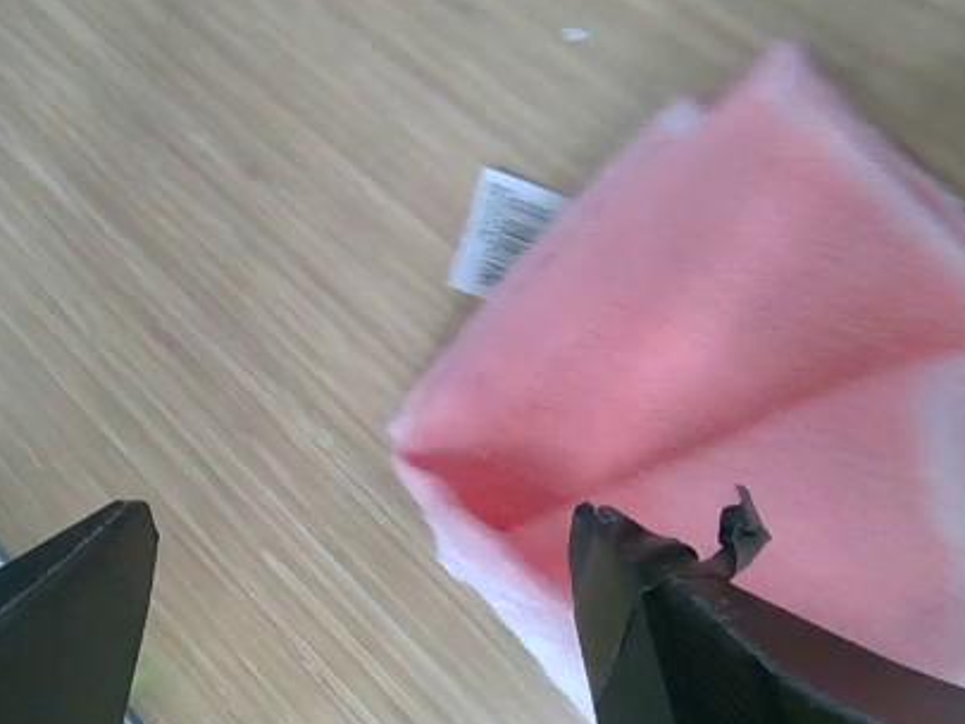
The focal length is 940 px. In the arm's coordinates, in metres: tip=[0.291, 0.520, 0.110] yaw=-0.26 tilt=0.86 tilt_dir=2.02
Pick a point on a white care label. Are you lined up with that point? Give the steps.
White care label: at (511, 213)
Spot straight below the gripper: (557, 425)
Gap right in the image ~ -0.021 m
Gap up in the image ~ 0.044 m
Image right, in the arm's axes = (cos(yaw), sin(yaw)) = (cos(-0.26), sin(-0.26)) = (0.966, -0.257)
Image up, in the arm's axes = (-sin(yaw), cos(yaw)) = (0.257, 0.966)
Move = gap right * image right + gap up * image up = -0.021 * (0.966, -0.257) + 0.044 * (0.257, 0.966) = (-0.009, 0.048) m
Goal = tip + move = (0.291, 0.520) + (-0.009, 0.048) = (0.282, 0.568) m
Distance to move = sqrt((-0.009)**2 + 0.048**2) = 0.049 m
Lined up (within 0.02 m)? 0.049 >= 0.02, so no
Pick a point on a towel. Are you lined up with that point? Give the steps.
Towel: at (766, 308)
Spot straight below the gripper: (557, 425)
Gap right in the image ~ 0.040 m
Gap up in the image ~ 0.029 m
Image right, in the arm's axes = (cos(yaw), sin(yaw)) = (cos(-0.26), sin(-0.26)) = (0.966, -0.257)
Image up, in the arm's axes = (-sin(yaw), cos(yaw)) = (0.257, 0.966)
Move = gap right * image right + gap up * image up = 0.040 * (0.966, -0.257) + 0.029 * (0.257, 0.966) = (0.046, 0.018) m
Goal = tip + move = (0.291, 0.520) + (0.046, 0.018) = (0.337, 0.538) m
Distance to move = sqrt(0.046**2 + 0.018**2) = 0.049 m
Lined up (within 0.02 m)? 0.049 >= 0.02, so no
